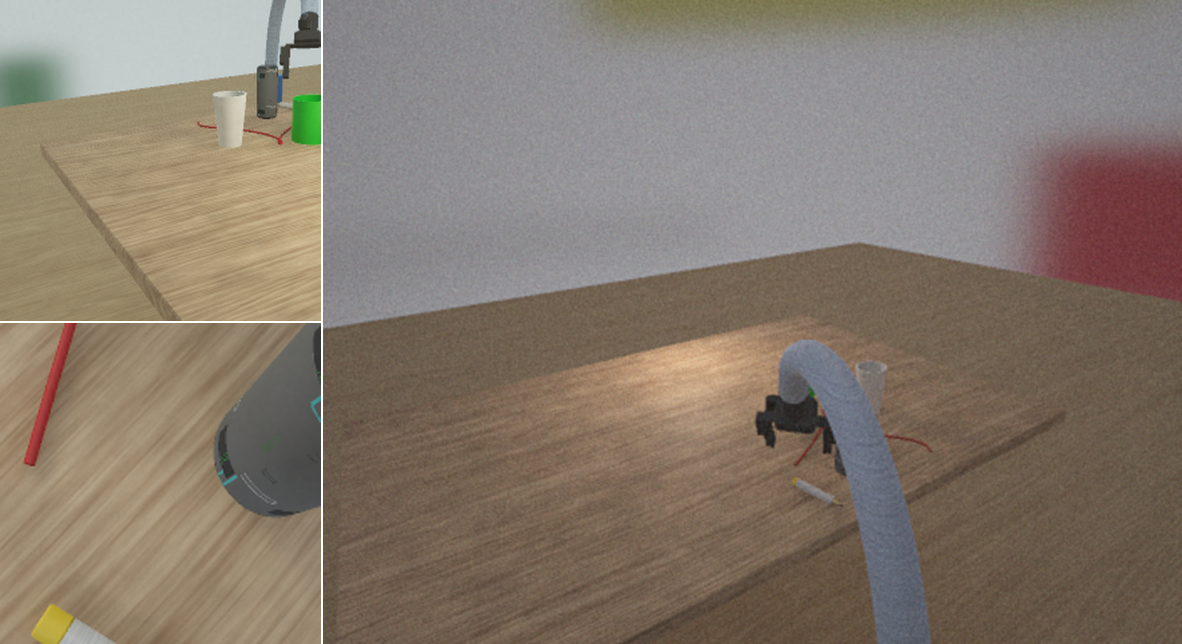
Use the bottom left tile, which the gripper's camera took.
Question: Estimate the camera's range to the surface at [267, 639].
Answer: approximately 0.217 m

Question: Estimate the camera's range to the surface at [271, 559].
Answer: approximately 0.223 m

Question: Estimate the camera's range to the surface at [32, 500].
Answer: approximately 0.212 m

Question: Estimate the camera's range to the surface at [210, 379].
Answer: approximately 0.232 m

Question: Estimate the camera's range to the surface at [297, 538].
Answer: approximately 0.226 m

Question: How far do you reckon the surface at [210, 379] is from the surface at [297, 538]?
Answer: approximately 0.079 m

